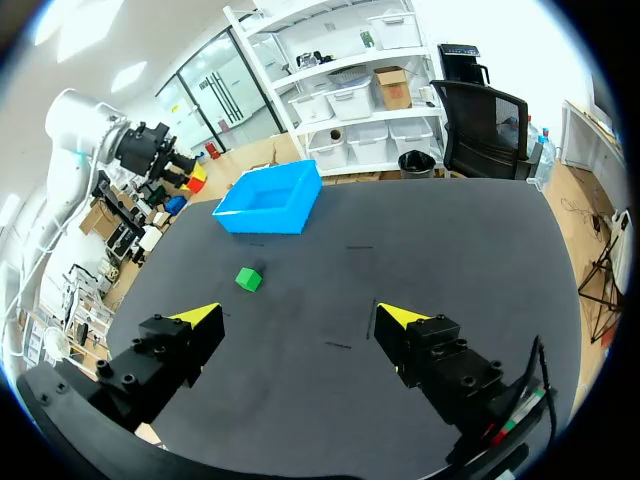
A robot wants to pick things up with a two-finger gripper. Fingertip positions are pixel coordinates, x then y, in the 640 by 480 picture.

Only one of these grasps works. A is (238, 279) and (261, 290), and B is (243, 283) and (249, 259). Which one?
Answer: A

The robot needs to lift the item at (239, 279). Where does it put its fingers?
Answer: [[249, 265], [254, 301]]

